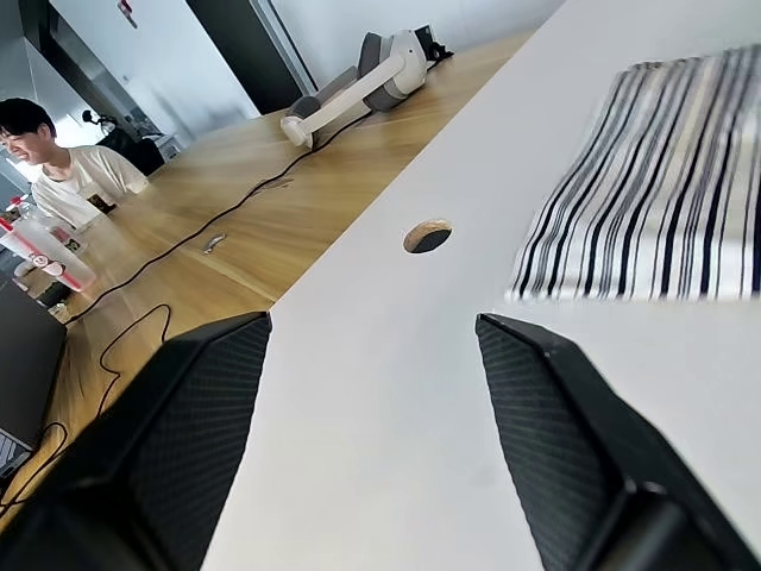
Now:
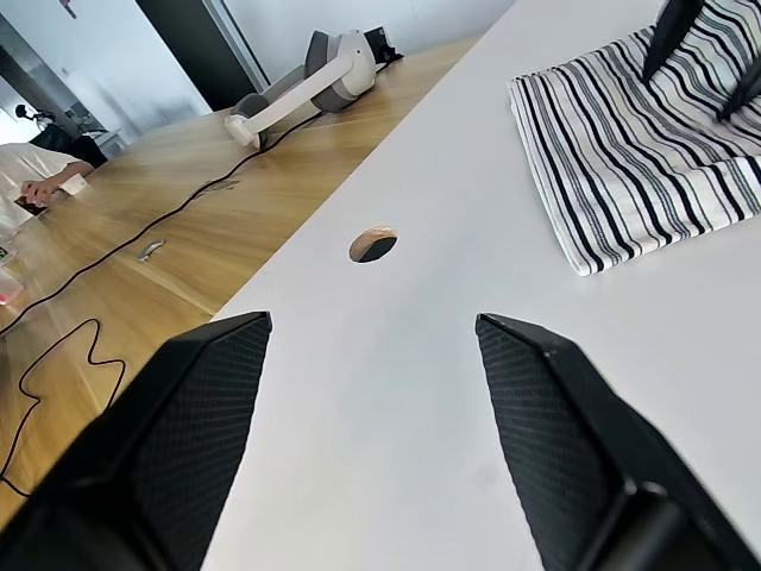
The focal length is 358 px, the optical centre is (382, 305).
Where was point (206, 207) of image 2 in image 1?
[262, 204]
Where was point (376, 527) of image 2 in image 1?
[440, 491]
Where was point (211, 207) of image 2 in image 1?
[267, 204]
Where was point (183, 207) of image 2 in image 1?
[241, 204]
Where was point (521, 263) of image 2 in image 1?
[581, 252]
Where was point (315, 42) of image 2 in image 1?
[368, 43]
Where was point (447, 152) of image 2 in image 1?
[501, 147]
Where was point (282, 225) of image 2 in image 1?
[336, 219]
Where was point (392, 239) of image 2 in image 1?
[446, 232]
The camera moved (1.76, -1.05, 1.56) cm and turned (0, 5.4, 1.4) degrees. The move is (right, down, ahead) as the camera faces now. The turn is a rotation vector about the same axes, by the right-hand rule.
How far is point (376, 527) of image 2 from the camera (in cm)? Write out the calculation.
Match in image 1: (440, 491)
Lens distortion: small
With the camera's turn undone = (440, 491) rotated by (0, -5.4, -1.4) degrees = (410, 488)
Parallax in y = 488 − 527 = -39 px
Pixels from centre = 488 − 305 = 183 px
Depth = (focal length × move down − pixels from centre × move ahead) / parallax = (358 × (-1.05) − 183 × 1.56) / (-39) = (-375.9 − 285.48) / (-39) = -661.38 / (-39) = 17.0 cm
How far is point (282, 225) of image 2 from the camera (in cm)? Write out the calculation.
Match in image 1: (336, 219)
Lens distortion: small
With the camera's turn undone = (336, 219) rotated by (0, -5.4, -1.4) degrees = (299, 219)
Parallax in x = 299 − 282 = 17 px
Pixels from centre = 299 − 382 = -83 px
Depth = (focal length × move right − pixels from centre × move ahead) / parallax = (358 × 1.76 − (-83) × 1.56) / 17 = (630.08 − (-129.48)) / 17 = 759.56 / 17 = 44.7 cm
